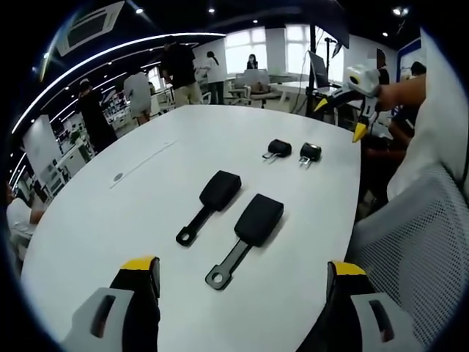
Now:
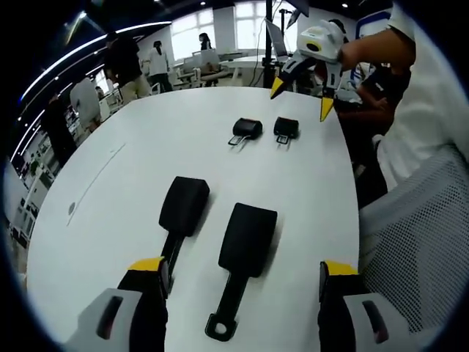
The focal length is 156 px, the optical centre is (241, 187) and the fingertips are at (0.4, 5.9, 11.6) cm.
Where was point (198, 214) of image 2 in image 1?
[230, 198]
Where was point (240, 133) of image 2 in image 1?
[273, 150]
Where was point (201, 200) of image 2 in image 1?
[234, 189]
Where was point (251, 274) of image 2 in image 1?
[255, 244]
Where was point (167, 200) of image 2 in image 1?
[209, 184]
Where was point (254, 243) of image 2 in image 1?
[262, 219]
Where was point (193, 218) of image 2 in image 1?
[225, 200]
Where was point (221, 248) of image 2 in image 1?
[238, 220]
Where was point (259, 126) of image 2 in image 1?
[288, 147]
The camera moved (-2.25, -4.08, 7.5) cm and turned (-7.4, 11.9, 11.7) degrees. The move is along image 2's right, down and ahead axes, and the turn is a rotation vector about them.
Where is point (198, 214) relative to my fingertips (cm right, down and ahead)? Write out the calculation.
In image 1: (230, 198)
Lens distortion: small
With the camera's turn undone = (230, 198) rotated by (7.4, -11.9, -11.7) degrees = (197, 183)
Shift in y = 183 - 214 = -31 px
Pixels from centre = 183 - 187 = -4 px
Depth = (focal length * move down - pixels from centre * move ahead) / shift = (156 * (-4.08) - (-4) * 7.5) / (-31) = (-636.48 - (-30)) / (-31) = -606.48 / (-31) = 19.6 cm
Right of the camera: about -5.5 cm
Down from the camera: about 3.5 cm
Offset = (right, down, depth) - fingertips = (-5.5, 3.5, 19.6) - (0.4, 5.9, 11.6) = (-5.9, -2.4, 8.0) cm
Between the fingers? no
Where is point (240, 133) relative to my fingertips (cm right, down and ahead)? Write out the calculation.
In image 1: (273, 150)
Lens distortion: small
With the camera's turn undone = (273, 150) rotated by (7.4, -11.9, -11.7) degrees = (231, 126)
Shift in x = 231 - 240 = -9 px, too small to triangulate
Estimated depth: about 29.5 cm
Right of the camera: about -0.1 cm
Down from the camera: about -10.8 cm
Offset = (right, down, depth) - fingertips = (-0.1, -10.8, 29.5) - (0.4, 5.9, 11.6) = (-0.5, -16.7, 17.9) cm
Between the fingers? no
